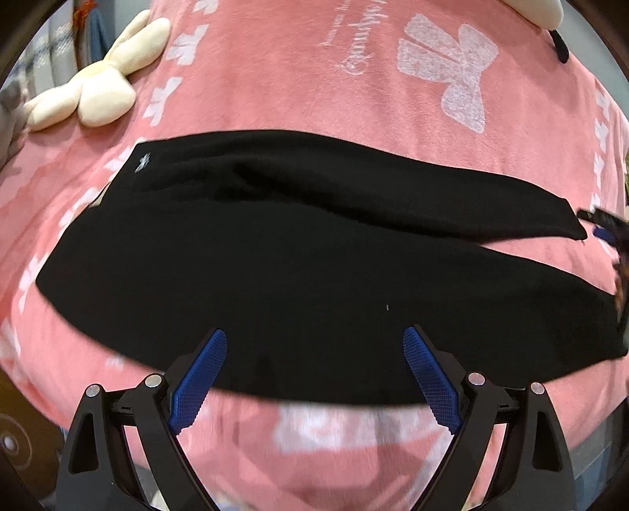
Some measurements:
> At which pixel can you see the black pants, and how far away, in cm?
(314, 267), 20 cm
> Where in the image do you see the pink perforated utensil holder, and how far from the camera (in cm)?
Not in frame.
